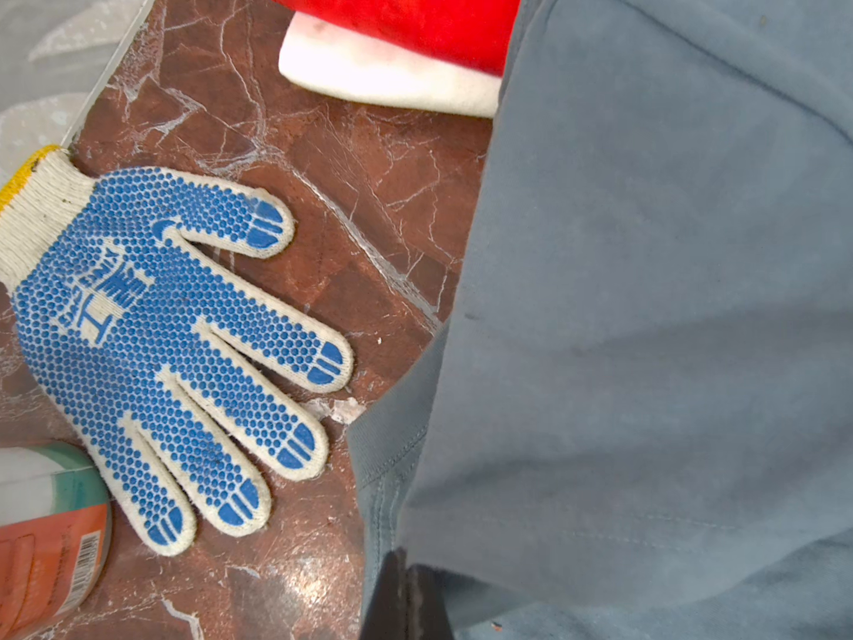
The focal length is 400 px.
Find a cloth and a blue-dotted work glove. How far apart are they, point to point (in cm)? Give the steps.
Cloth: at (346, 64), depth ~ 18.6 cm
Blue-dotted work glove: at (139, 324), depth ~ 19.6 cm
Gap across the image ~ 15.4 cm
Depth gap = 19.6 - 18.6 = 1.0 cm
Straight-line distance = sqrt(gap across the image**2 + depth gap**2) = sqrt(15.4**2 + 1.0**2) = 15.4 cm
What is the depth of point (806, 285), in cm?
16.3
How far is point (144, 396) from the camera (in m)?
0.19
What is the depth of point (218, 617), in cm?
17.8
